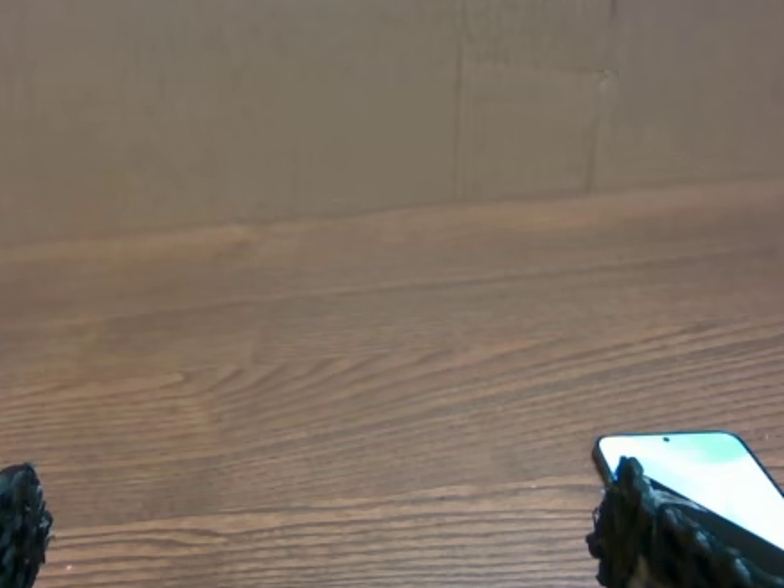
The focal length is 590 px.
Is the gripper more to the left than the phone near x=700, y=463 is? -> yes
